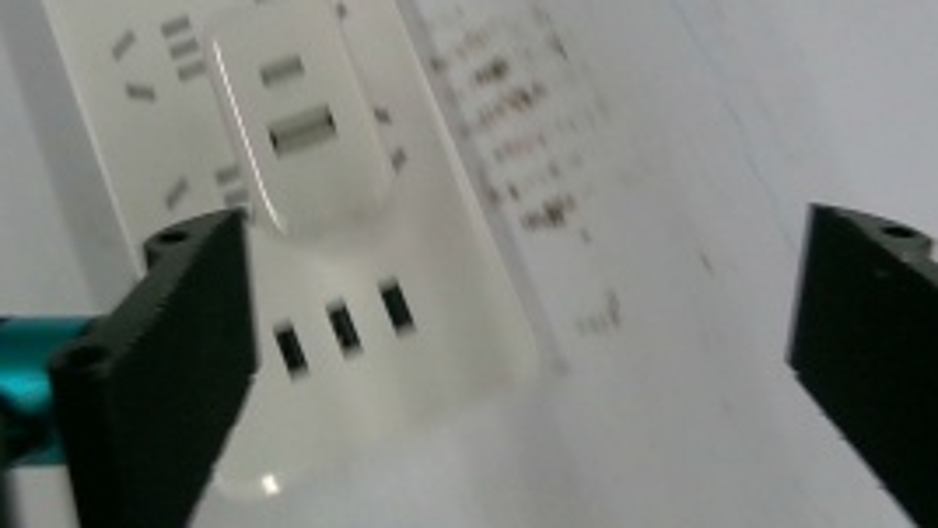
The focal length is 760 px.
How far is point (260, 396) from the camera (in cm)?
18.5
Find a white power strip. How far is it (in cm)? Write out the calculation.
Pixel: (257, 103)
Endpoints: (100, 151), (407, 34)
Size in pixels = √((407 − 100)² + (151 − 34)²) = 329 px
Actual size ≈ 8.4 cm
Depth = focal length × actual size / size in pixels = 760 × 8.4 / 329 = 19.4 cm
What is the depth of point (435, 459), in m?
0.211
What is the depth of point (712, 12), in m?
0.231
